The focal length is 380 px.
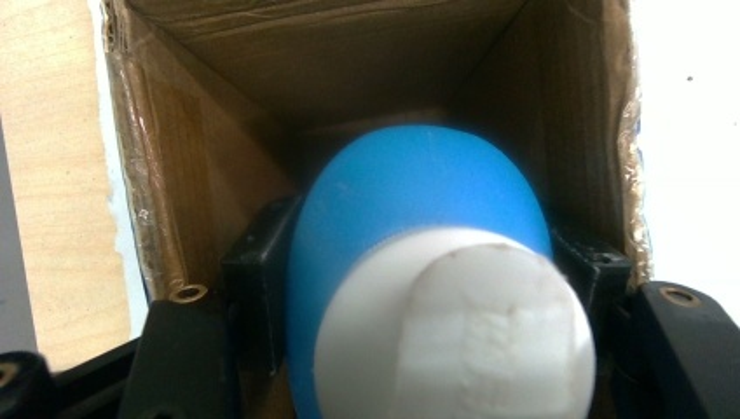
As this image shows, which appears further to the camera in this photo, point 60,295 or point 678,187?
point 60,295

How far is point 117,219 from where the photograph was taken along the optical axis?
0.256 meters

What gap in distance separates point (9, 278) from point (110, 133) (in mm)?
129

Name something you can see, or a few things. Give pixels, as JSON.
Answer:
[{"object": "blue bottle", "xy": [411, 227]}]

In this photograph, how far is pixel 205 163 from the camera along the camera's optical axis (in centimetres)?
10.3

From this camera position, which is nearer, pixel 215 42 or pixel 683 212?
pixel 215 42

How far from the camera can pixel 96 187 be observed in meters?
0.260

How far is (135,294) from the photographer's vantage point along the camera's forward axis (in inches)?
10.19

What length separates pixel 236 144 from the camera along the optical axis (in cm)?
11.2

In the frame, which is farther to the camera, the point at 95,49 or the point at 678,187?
the point at 95,49

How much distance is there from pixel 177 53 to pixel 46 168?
0.248m

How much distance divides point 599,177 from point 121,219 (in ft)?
0.924

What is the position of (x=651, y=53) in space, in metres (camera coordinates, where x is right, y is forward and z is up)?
(0.173, 0.231, 0.097)

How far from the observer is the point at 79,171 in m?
0.261

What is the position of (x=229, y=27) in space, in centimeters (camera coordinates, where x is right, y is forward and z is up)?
(-3.4, 9.1, 4.4)

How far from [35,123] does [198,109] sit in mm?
250

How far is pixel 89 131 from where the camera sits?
259 mm

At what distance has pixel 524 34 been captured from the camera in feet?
0.299
